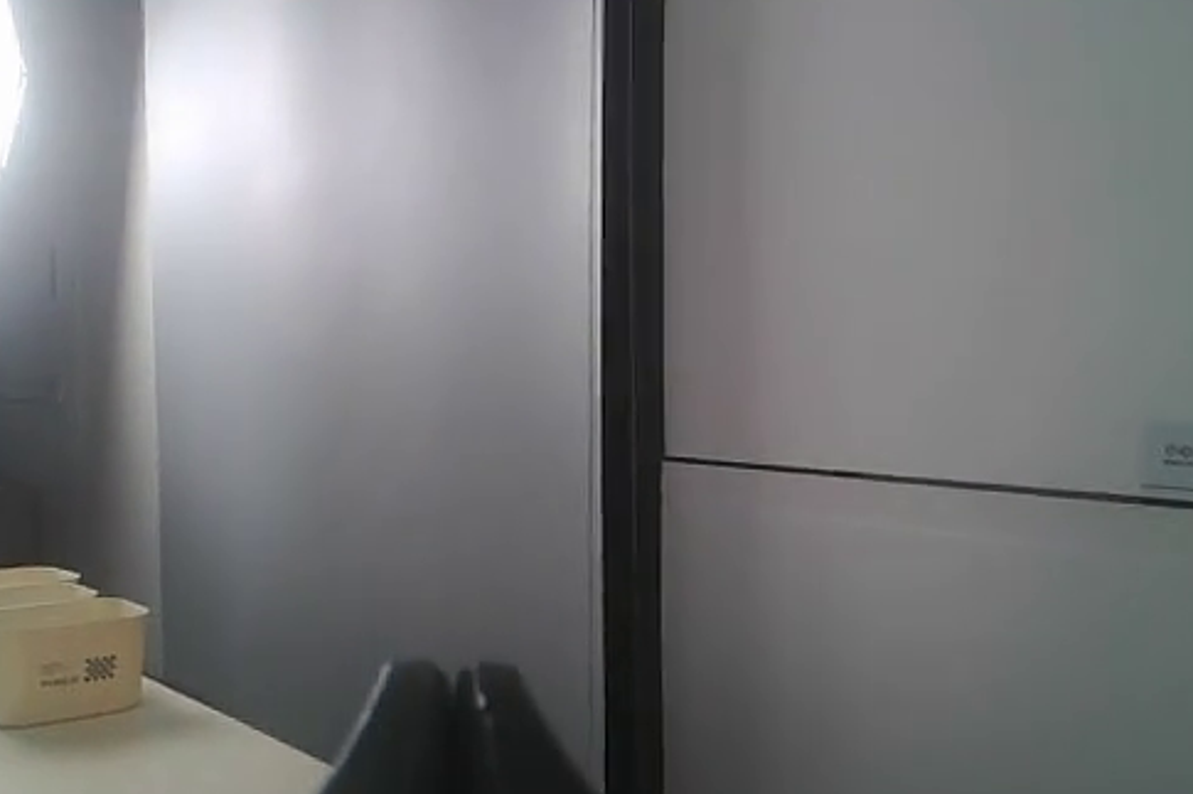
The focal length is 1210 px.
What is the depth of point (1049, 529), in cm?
124.9
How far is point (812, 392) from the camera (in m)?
1.452
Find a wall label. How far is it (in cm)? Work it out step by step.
Position in the image: (1184, 458)
Endpoints: (1183, 424), (1183, 495)
Span in the image = 495 - 424 = 71 px
Physical span ≈ 6.7 cm
Depth = focal length × physical span / span in the image = 1210 × 6.7 / 71 = 114.2 cm
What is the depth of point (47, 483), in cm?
318.0
